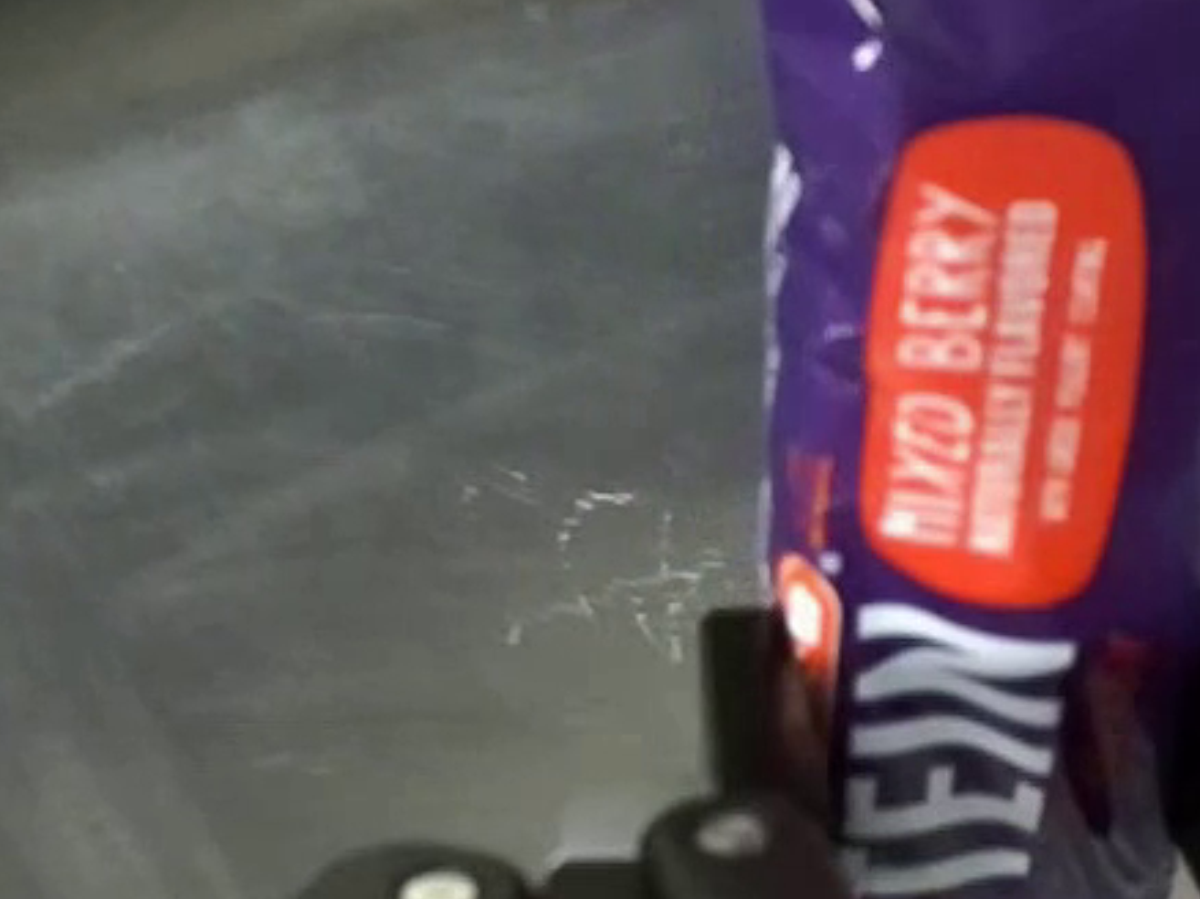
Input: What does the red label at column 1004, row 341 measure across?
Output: Best guess: 0.018 meters.
